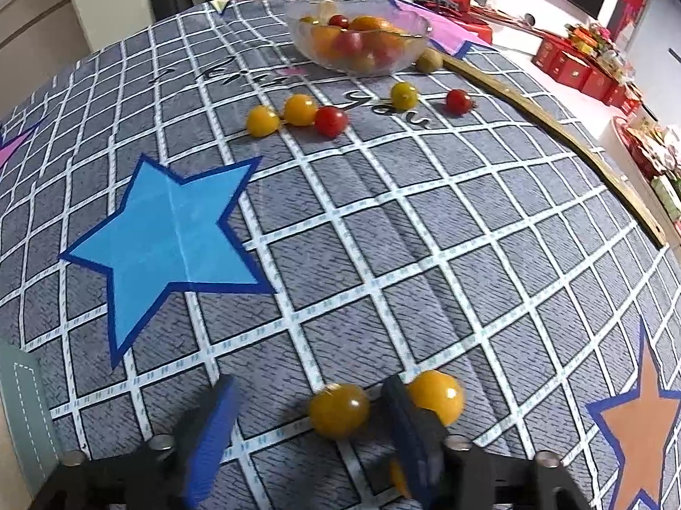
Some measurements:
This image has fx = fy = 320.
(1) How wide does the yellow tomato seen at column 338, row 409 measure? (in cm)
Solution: 2.2 centimetres
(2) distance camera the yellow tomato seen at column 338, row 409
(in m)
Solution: 0.106 metres
